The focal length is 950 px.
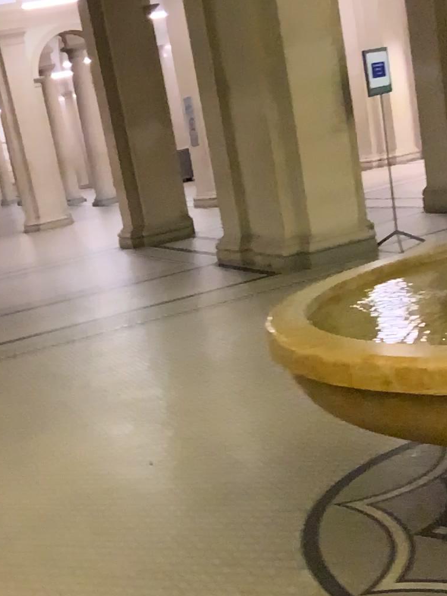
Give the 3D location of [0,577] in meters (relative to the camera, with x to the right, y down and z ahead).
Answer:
(-0.81, 1.02, 3.34)

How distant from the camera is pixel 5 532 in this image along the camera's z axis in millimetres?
3751

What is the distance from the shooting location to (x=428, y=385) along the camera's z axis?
229 centimetres

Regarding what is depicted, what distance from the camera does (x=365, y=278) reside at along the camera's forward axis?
3574mm

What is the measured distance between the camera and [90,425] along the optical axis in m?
4.92

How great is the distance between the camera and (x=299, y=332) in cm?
280

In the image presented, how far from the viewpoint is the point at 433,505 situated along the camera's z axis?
3.30 metres

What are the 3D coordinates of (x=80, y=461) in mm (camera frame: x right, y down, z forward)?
(-680, 778, 4436)

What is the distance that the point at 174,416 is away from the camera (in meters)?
4.83

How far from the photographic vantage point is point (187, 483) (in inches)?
155

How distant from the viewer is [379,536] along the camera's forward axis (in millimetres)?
3115
